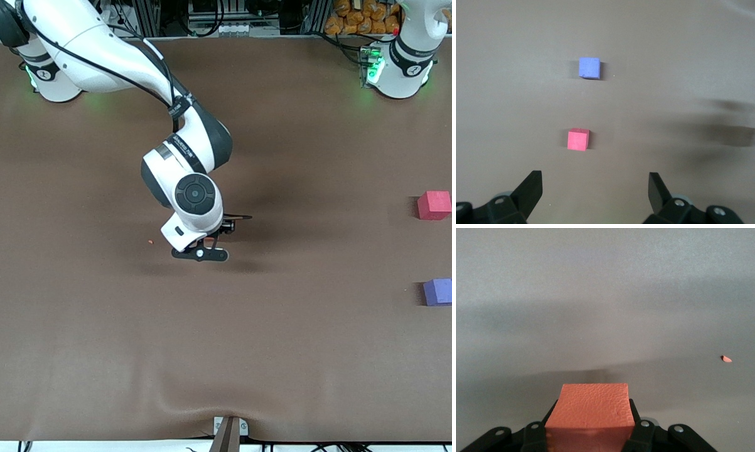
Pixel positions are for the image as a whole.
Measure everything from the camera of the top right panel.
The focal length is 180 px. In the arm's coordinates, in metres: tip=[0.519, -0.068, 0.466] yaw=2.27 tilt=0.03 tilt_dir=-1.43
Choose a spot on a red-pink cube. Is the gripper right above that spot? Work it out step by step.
Red-pink cube: at (579, 140)
Where the gripper would land: (608, 121)
Gap right in the image ≈ -0.093 m
Gap up in the image ≈ -0.051 m
Image right, in the arm's axes = (cos(yaw), sin(yaw)) = (cos(2.27), sin(2.27)) = (-0.644, 0.765)
Image up, in the arm's axes = (-sin(yaw), cos(yaw)) = (-0.765, -0.644)
Move = gap right * image right + gap up * image up = -0.093 * (-0.644, 0.765) + (-0.051) * (-0.765, -0.644) = (0.099, -0.038) m
New position = tip + move = (0.519, -0.068) + (0.099, -0.038) = (0.618, -0.106) m
Length of the move = sqrt(0.099^2 + (-0.038)^2) = 0.106 m
Lined up (within 0.02 m)? 0.106 >= 0.02, so no
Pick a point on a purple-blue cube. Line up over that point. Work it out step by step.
Purple-blue cube: at (590, 68)
Where the gripper would land: (608, 121)
Gap right in the image ≈ -0.051 m
Gap up in the image ≈ 0.176 m
Image right, in the arm's axes = (cos(yaw), sin(yaw)) = (cos(2.27), sin(2.27)) = (-0.644, 0.765)
Image up, in the arm's axes = (-sin(yaw), cos(yaw)) = (-0.765, -0.644)
Move = gap right * image right + gap up * image up = -0.051 * (-0.644, 0.765) + 0.176 * (-0.765, -0.644) = (-0.102, -0.152) m
New position = tip + move = (0.519, -0.068) + (-0.102, -0.152) = (0.417, -0.220) m
Length of the move = sqrt((-0.102)^2 + (-0.152)^2) = 0.183 m
Lined up before the move (within 0.02 m)? 0.183 >= 0.02, so no
